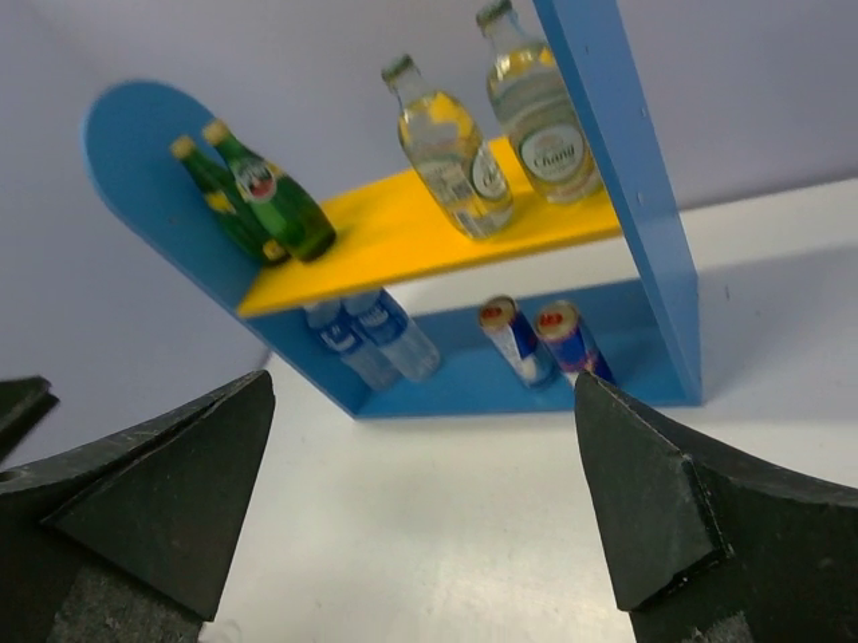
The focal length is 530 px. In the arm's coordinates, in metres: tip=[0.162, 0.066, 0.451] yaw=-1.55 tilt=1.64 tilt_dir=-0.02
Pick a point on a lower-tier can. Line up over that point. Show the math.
Lower-tier can: at (561, 328)
Where the gripper would land: below the picture
Offset right in the picture: about -0.029 m
Offset up in the picture: about 0.288 m
Picture right, in the arm's axes = (cos(yaw), sin(yaw)) = (cos(-1.55), sin(-1.55)) = (0.021, -1.000)
Picture up, in the arm's axes = (-sin(yaw), cos(yaw)) = (1.000, 0.021)
Move = offset right * picture right + offset up * picture up = -0.029 * (0.021, -1.000) + 0.288 * (1.000, 0.021) = (0.287, 0.035) m
Goal = tip + move = (0.162, 0.066) + (0.287, 0.035) = (0.449, 0.101) m
Length of the move = sqrt(0.287^2 + 0.035^2) = 0.289 m
Lined up before moving (within 0.02 m)? 0.289 >= 0.02, so no
